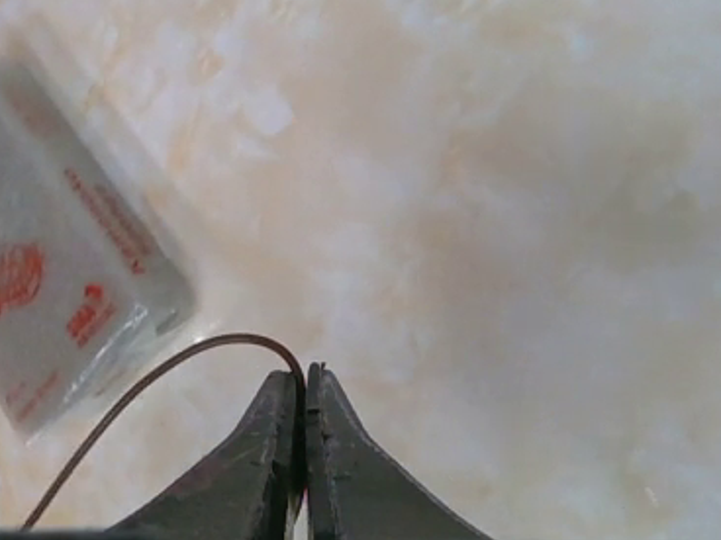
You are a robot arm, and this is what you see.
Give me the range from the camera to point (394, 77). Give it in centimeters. 20.9 centimeters or so.
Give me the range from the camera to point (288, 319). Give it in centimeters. 22.8 centimeters or so.
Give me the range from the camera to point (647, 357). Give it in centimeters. 18.7 centimeters or so.
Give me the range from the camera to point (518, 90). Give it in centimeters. 19.5 centimeters or so.
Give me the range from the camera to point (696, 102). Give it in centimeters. 17.9 centimeters or so.
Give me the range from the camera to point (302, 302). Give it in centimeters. 22.6 centimeters or so.
